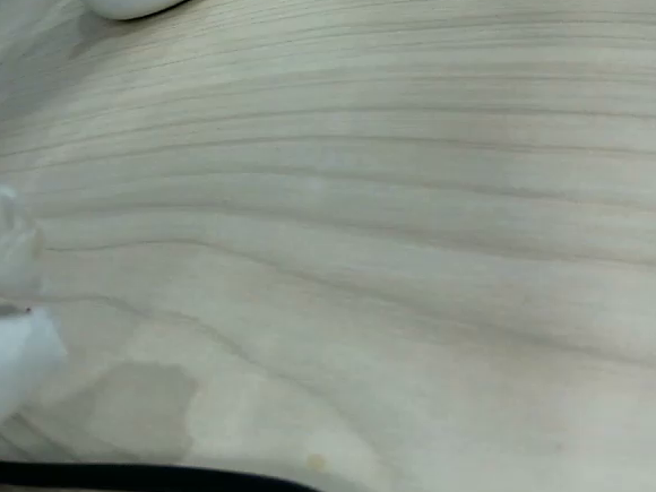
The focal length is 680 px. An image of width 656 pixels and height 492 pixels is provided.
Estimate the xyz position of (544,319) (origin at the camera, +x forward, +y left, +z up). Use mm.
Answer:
(76, -25, -9)

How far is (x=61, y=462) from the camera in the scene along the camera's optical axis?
0.09 metres

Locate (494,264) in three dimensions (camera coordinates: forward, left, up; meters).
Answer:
(0.083, -0.021, -0.002)

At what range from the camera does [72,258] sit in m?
0.12

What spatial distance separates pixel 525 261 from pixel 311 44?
0.238 ft

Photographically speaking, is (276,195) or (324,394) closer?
(324,394)

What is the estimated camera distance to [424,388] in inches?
3.03

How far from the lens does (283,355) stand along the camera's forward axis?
8.8cm

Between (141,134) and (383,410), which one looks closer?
(383,410)

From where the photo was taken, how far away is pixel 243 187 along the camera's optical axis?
113 mm

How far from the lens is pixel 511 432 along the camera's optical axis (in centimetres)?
6.9

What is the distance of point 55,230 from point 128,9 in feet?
0.25

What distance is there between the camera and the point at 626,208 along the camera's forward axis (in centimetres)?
8.0

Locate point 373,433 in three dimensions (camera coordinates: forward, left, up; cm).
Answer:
(7.6, -0.5, -2.2)

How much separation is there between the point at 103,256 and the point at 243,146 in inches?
1.29

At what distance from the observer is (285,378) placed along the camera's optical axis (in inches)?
3.38

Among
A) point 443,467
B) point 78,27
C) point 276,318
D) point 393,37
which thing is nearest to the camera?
point 443,467

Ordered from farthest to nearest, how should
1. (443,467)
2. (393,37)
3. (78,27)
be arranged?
1. (78,27)
2. (393,37)
3. (443,467)

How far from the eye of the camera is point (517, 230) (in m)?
0.09

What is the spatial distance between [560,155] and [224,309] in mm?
53

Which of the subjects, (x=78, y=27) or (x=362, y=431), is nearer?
(x=362, y=431)

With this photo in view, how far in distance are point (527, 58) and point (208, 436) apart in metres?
0.08
